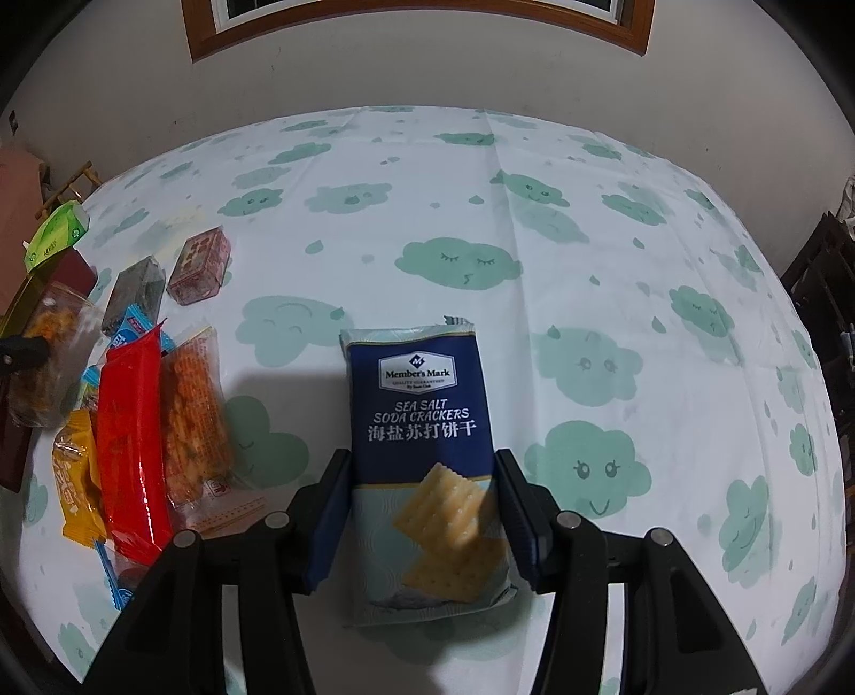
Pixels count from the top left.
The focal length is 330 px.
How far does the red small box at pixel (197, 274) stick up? 2.3 cm
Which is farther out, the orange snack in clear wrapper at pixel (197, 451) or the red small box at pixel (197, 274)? the red small box
